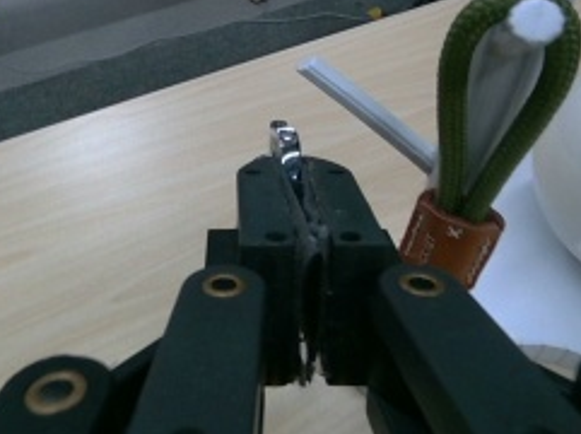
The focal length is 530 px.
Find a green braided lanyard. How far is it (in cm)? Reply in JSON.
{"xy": [488, 10], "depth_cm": 10.6}
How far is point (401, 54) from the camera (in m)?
0.435
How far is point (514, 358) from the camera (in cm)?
5.7
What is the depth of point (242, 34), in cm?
163.5
